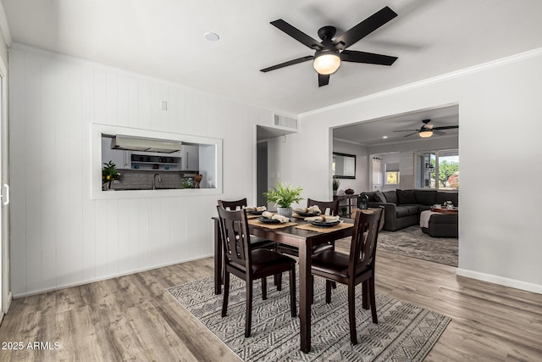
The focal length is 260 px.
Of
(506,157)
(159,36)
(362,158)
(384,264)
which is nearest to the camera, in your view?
(159,36)

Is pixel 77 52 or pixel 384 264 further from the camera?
pixel 384 264

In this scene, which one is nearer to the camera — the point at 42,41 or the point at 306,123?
the point at 42,41

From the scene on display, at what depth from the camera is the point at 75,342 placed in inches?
75.3

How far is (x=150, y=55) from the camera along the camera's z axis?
286 cm

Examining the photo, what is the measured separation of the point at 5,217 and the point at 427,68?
4667 mm

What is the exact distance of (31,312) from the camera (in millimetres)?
2348

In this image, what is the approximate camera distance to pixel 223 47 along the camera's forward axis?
8.85ft

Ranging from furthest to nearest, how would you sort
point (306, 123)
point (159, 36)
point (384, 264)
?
point (306, 123), point (384, 264), point (159, 36)

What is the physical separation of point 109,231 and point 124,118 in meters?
1.39

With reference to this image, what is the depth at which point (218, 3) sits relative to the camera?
2.03m

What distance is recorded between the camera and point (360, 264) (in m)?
1.98

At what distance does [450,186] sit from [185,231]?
779cm

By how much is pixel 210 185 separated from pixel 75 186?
5.84 feet

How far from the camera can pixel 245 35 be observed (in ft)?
8.05

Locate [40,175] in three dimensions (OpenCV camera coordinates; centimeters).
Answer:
(-240, -6, 275)

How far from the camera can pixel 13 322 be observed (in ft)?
7.12

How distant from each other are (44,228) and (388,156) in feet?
32.9

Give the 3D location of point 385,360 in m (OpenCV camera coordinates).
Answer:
(0.74, 1.16, 1.70)

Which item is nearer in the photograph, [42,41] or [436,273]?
[42,41]

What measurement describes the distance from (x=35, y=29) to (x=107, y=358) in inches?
110

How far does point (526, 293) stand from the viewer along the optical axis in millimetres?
2740

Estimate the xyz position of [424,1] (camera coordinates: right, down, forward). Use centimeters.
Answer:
(116, -135, 199)
